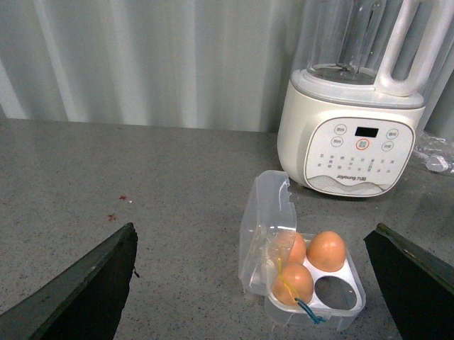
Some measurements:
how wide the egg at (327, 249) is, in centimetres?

approximately 4.1 cm

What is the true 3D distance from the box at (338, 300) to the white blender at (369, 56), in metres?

approximately 0.399 m

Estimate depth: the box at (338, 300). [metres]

approximately 0.287 m

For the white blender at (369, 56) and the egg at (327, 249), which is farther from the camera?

the white blender

